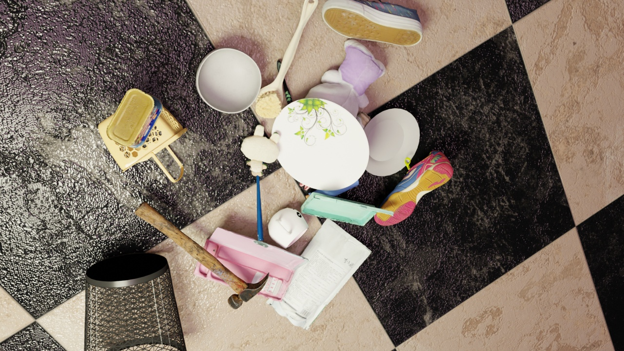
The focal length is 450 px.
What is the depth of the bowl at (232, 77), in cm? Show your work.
Opposite edges: (195, 80), (261, 80)
Physical size ≈ 13.9 cm
Apparent size = 261 − 195 = 66 px
Distance = focal length × physical size ÷ apparent size = 450 × 13.9 ÷ 66 = 94.8 cm
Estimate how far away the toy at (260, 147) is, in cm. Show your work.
Opposite edges: (279, 135), (250, 169)
Physical size ≈ 10.1 cm
Apparent size = √((279 − 250)² + (169 − 135)²) = 45 px
Distance = focal length × physical size ÷ apparent size = 450 × 10.1 ÷ 45 = 101.0 cm
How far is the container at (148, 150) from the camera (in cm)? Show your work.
Opposite edges: (97, 129), (187, 129)
Physical size ≈ 17.6 cm
Apparent size = 187 − 97 = 90 px
Distance = focal length × physical size ÷ apparent size = 450 × 17.6 ÷ 90 = 88.0 cm
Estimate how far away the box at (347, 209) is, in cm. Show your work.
Opposite edges: (307, 197), (391, 216)
Physical size ≈ 20.5 cm
Apparent size = √((391 − 307)² + (216 − 197)²) = 86 px
Distance = focal length × physical size ÷ apparent size = 450 × 20.5 ÷ 86 = 107.3 cm
